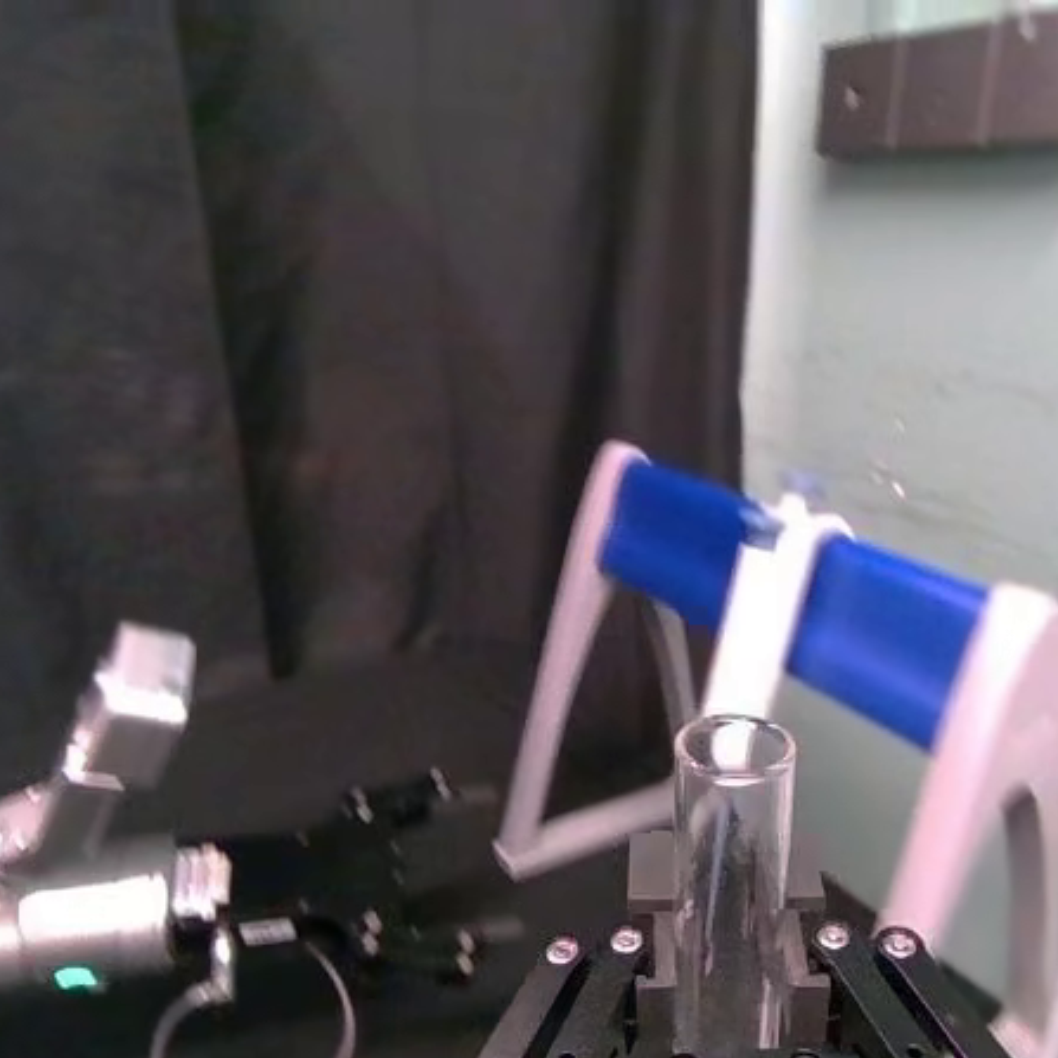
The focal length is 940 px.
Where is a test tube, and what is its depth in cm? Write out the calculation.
Pixel: (732, 924)
Edge pixels: (678, 887), (784, 887)
Apparent span = 784 − 678 = 106 px
True span ≈ 1.6 cm
Distance from the camera = focal length × true span / apparent span = 940 × 1.6 / 106 = 14.2 cm
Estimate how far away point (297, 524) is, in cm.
81.7
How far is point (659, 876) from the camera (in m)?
0.15
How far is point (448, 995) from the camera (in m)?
0.51
